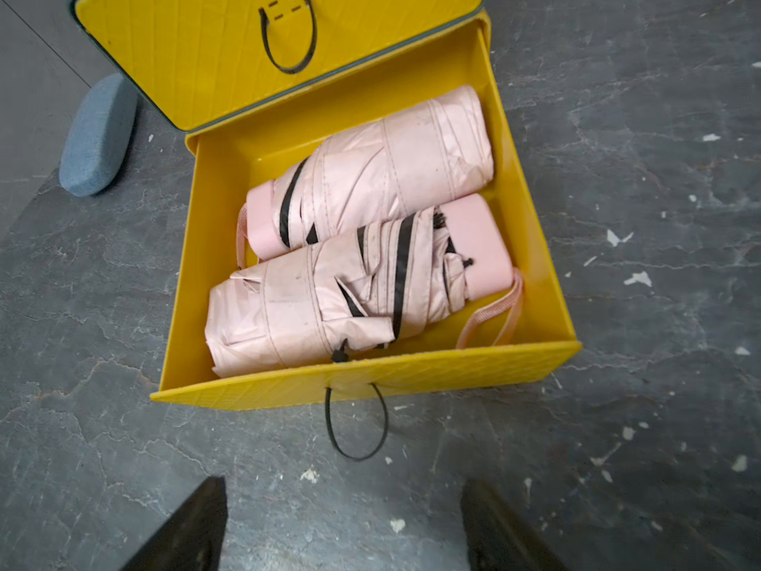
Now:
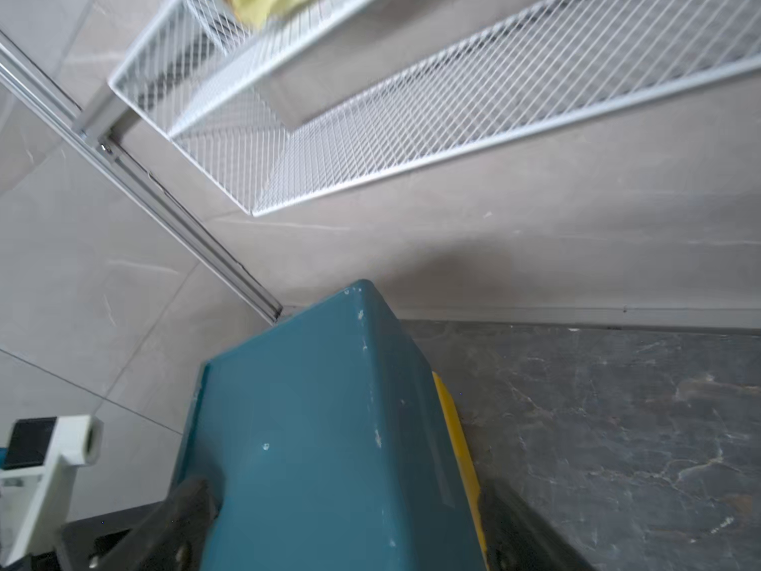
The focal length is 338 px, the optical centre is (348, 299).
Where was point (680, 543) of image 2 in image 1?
[693, 19]
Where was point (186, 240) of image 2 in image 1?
out of view
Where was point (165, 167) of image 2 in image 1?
out of view
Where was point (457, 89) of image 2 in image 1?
out of view
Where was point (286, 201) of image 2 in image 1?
out of view
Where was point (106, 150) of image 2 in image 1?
out of view
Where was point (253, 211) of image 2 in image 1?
out of view
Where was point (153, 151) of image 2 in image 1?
out of view
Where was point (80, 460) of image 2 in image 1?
out of view
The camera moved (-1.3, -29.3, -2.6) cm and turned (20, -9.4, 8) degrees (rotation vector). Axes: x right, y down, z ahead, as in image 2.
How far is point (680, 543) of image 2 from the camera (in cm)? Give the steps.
Same point in image 1: (693, 19)
Lens distortion: small, but non-square pixels can throw off triangulation
Depth by eye ~ 25.6 cm
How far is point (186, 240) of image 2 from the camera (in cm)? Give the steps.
Same point in image 1: out of view, so can't triangulate
Depth by eye ~ 60.9 cm
